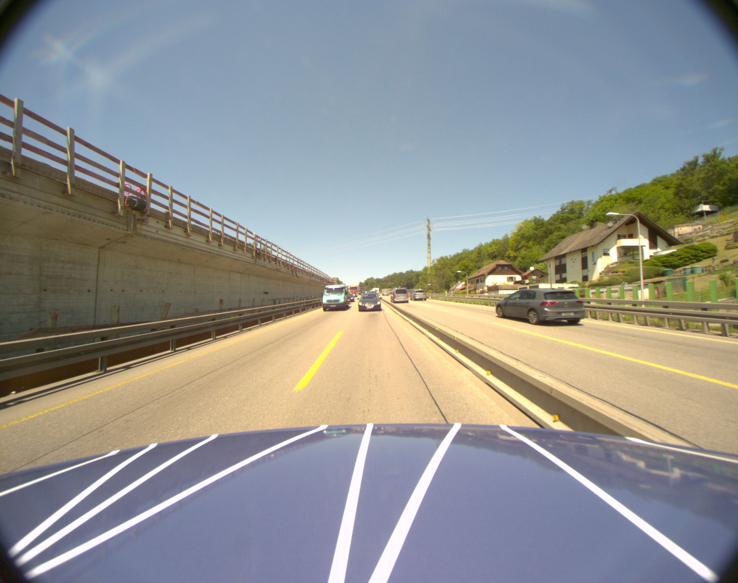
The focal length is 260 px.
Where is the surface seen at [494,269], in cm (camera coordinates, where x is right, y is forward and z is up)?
(3151, 6600, 625)

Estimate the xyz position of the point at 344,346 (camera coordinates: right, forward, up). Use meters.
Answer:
(-0.80, 7.97, -1.60)

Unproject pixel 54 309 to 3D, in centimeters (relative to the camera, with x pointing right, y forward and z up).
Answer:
(-924, 759, -45)

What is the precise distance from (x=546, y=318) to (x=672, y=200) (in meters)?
99.8

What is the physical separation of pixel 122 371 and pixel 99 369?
2.01 ft

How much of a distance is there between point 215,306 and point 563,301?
17.4 m

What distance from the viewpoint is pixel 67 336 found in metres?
6.61

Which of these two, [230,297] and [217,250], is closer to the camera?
[217,250]

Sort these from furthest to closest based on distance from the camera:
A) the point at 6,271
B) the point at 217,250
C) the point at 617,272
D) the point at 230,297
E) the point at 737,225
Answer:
1. the point at 737,225
2. the point at 617,272
3. the point at 230,297
4. the point at 217,250
5. the point at 6,271

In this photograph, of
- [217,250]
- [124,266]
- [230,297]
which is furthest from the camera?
[230,297]

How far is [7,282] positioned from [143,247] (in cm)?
359

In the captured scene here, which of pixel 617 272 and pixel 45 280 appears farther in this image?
pixel 617 272

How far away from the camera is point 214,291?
1556 cm

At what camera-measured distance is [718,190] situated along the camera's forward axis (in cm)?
5792

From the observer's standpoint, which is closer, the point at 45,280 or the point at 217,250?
the point at 45,280

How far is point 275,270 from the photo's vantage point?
905 inches

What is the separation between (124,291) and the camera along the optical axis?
979 centimetres

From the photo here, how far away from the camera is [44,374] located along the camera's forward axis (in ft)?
14.4

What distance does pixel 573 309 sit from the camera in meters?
8.47

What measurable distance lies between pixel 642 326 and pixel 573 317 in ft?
13.2

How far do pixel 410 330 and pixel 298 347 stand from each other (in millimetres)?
4636

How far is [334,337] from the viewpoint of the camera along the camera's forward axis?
9.52 metres

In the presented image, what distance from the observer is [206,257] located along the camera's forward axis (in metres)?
13.3
